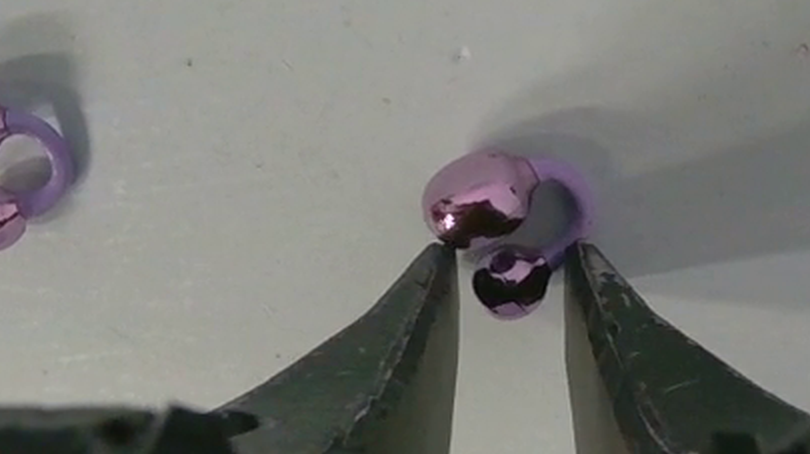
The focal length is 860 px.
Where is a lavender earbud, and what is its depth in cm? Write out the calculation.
Position in the image: (479, 189)
Opposite edges: (472, 152), (552, 269)
Size in pixels = √((552 − 472)² + (269 − 152)²) = 142 px
Real size ≈ 2.4 cm
Distance = focal length × real size / size in pixels = 860 × 2.4 / 142 = 14.5 cm
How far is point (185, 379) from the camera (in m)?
0.17
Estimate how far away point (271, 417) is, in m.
0.07
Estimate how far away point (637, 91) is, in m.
0.14
